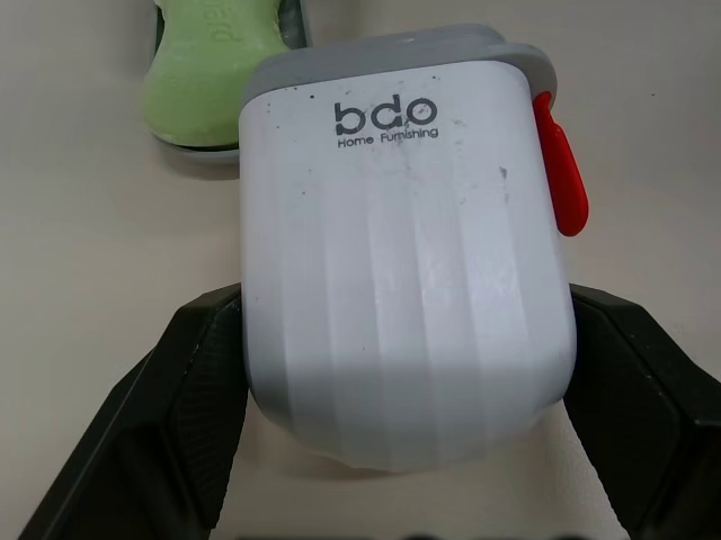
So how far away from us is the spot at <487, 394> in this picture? Looks like 7.0 centimetres.
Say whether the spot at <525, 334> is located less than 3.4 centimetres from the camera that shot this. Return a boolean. false
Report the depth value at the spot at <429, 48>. 8.7 centimetres, roughly.
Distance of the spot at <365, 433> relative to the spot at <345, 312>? Estimated: 2.1 centimetres.
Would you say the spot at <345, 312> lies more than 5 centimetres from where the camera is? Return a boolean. true
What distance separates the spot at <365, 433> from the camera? About 7.3 centimetres.
